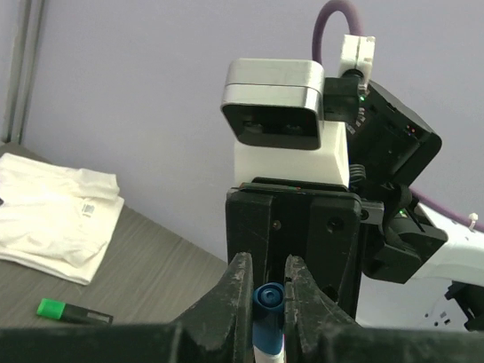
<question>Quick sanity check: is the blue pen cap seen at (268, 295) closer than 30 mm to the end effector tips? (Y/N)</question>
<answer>Y</answer>
